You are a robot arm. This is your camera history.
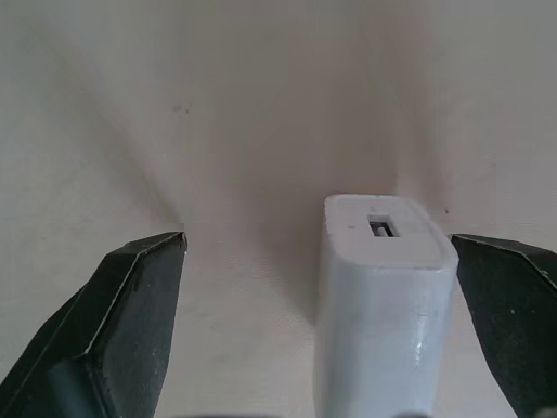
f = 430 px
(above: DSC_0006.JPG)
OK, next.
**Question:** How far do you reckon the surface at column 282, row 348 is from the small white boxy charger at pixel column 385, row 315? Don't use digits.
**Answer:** Six centimetres

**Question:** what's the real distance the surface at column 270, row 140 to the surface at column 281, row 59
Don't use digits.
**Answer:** Two centimetres

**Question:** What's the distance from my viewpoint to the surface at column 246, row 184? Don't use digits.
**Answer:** Eleven centimetres

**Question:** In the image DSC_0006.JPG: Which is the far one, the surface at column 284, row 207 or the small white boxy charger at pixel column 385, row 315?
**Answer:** The surface at column 284, row 207

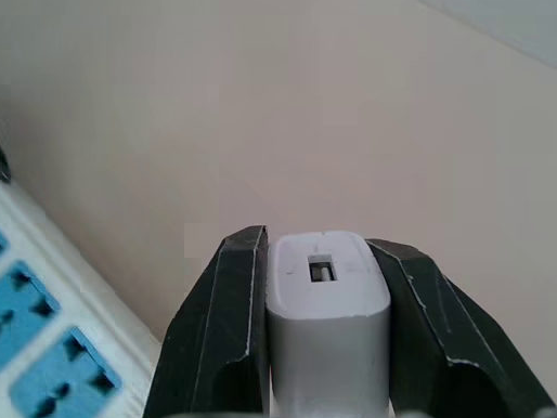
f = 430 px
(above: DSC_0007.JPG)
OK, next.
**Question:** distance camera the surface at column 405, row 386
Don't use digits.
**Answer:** Seven centimetres

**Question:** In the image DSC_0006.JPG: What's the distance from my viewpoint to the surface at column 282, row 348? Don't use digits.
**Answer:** Thirteen centimetres

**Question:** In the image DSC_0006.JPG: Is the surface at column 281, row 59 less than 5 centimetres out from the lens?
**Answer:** No

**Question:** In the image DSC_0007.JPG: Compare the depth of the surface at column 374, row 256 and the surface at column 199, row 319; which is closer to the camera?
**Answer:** The surface at column 199, row 319

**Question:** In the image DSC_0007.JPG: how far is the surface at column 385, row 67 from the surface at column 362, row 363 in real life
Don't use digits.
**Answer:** Twenty-three centimetres

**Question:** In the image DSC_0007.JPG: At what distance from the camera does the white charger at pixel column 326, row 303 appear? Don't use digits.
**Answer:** Seven centimetres

